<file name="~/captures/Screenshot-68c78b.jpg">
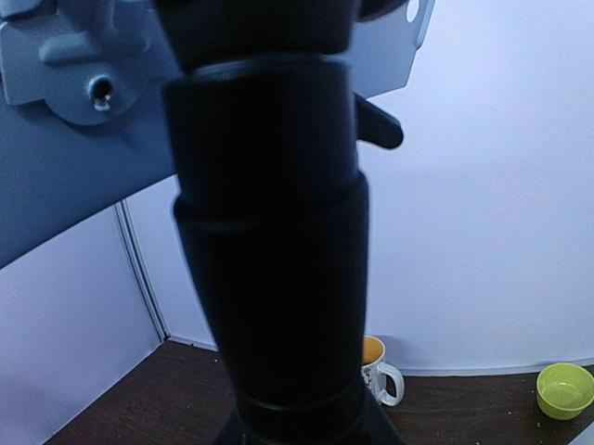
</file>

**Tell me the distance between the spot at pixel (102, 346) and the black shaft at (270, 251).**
about 845 mm

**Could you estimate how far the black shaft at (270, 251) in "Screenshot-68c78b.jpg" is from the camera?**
about 46 mm

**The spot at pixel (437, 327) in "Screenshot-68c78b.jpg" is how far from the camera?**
about 531 mm

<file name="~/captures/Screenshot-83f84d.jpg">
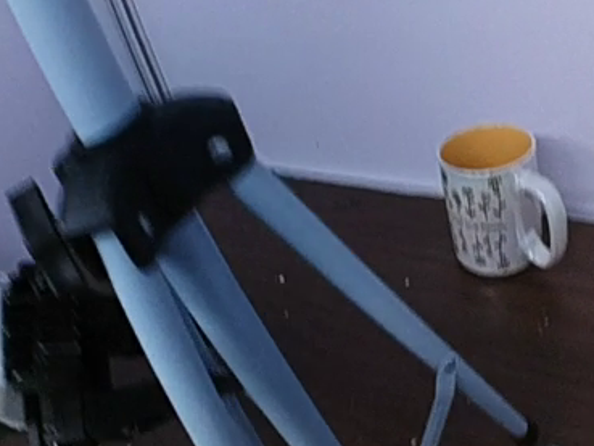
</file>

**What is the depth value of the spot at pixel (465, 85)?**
about 542 mm

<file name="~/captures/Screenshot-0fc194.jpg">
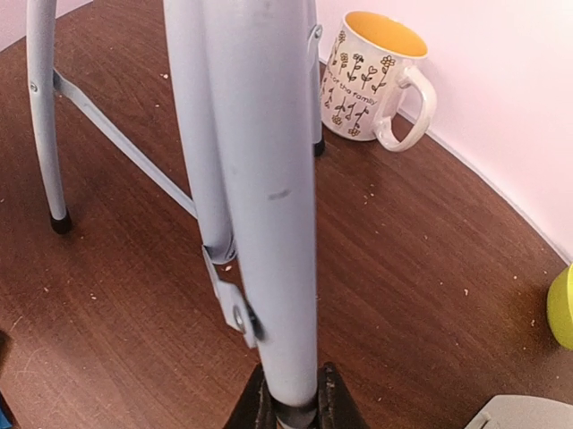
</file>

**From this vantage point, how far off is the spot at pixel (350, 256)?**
about 256 mm

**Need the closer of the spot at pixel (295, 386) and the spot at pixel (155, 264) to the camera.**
the spot at pixel (295, 386)

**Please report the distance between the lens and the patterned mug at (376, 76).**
about 239 mm

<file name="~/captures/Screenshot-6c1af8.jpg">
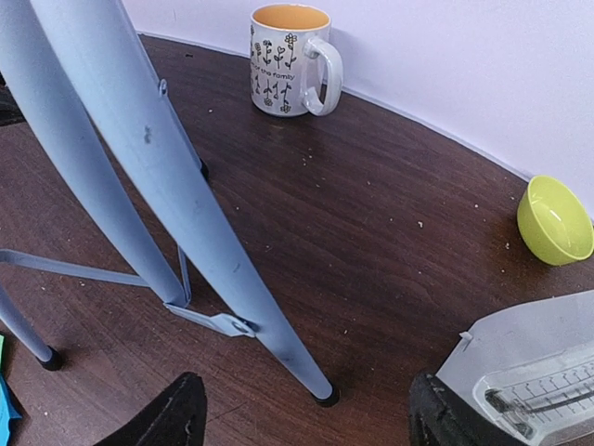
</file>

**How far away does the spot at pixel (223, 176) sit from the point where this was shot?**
about 315 mm

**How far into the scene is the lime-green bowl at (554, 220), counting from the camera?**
about 309 mm

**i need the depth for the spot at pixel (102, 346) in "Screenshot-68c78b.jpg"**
about 647 mm

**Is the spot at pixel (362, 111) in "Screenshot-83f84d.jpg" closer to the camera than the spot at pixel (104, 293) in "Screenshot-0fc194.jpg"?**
no

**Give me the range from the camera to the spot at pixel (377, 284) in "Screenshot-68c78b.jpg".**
about 556 mm

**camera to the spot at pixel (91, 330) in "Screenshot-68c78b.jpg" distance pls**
about 627 mm

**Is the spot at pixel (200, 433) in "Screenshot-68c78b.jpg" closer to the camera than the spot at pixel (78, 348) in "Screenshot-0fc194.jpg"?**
no

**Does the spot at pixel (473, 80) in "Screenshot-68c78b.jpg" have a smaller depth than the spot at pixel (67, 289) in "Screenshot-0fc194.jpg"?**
no

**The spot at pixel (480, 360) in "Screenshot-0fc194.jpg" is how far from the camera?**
about 226 mm

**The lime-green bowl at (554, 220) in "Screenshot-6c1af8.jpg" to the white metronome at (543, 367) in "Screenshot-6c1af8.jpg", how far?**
about 272 mm

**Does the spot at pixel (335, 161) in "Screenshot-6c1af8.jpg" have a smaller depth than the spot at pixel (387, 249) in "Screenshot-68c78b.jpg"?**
yes

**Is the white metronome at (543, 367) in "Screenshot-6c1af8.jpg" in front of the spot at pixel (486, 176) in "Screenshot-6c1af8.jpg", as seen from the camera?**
yes

